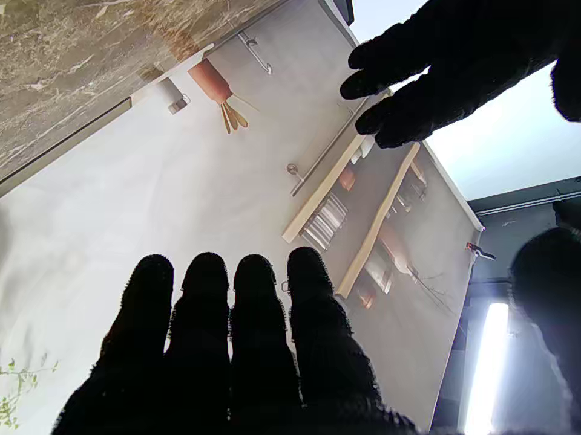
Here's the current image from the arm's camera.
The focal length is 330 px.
Between the spot at 159,215 and the spot at 261,251, the greater distance from the camera belongs to the spot at 261,251.
Looking through the camera, the spot at 235,256 is about 28.2 in away.
Seen from the camera, the spot at 255,151 lies at a depth of 31.5 in.
The direct distance between the spot at 261,22 and the spot at 235,256 works out to 25.3 in.
